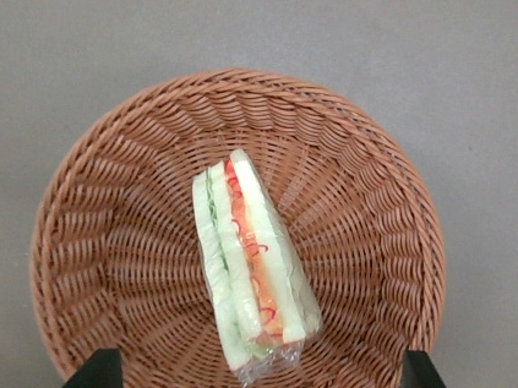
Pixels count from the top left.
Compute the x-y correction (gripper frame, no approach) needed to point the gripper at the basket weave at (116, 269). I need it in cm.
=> 13.2 centimetres to the left / 3.3 centimetres down.
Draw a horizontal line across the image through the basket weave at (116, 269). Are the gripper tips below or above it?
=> Below.
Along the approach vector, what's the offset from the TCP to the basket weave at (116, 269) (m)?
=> 0.210 metres.
